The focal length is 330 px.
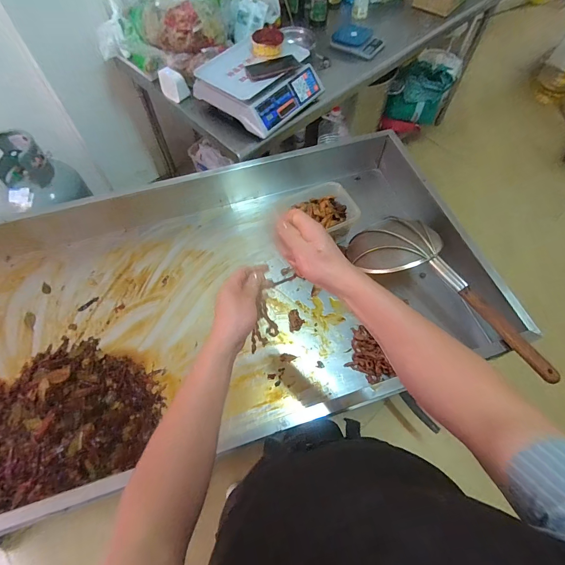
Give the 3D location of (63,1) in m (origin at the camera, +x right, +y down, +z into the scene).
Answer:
(-0.675, -0.863, 1.026)

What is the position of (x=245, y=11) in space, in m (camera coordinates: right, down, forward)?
(-0.118, -0.873, 1.073)

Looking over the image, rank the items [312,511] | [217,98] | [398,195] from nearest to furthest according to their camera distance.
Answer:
1. [312,511]
2. [217,98]
3. [398,195]

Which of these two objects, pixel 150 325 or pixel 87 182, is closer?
pixel 150 325

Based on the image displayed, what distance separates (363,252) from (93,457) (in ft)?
2.594

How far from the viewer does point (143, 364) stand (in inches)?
34.02

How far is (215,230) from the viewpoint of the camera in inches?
41.34

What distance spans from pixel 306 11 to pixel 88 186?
1071 mm

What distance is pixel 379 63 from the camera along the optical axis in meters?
1.153

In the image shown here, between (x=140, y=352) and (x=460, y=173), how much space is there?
192.1 cm

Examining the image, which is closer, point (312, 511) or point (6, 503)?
point (312, 511)

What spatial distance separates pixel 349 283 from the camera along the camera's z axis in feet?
1.350

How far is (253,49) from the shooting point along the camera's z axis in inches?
38.18

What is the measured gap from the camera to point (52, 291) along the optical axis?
36.74 inches

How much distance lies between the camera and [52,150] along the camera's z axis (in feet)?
3.967

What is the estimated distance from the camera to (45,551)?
42.04 inches

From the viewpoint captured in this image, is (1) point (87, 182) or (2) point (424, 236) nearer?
(2) point (424, 236)

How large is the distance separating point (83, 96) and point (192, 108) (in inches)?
18.61

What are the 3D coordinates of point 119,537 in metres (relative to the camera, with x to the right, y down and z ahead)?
(-0.146, 0.227, 0.297)

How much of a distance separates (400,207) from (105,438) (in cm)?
102.7

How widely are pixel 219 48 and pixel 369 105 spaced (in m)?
0.823

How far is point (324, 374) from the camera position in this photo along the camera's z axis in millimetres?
865

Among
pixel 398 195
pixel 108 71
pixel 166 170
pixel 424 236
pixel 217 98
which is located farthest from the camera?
pixel 166 170
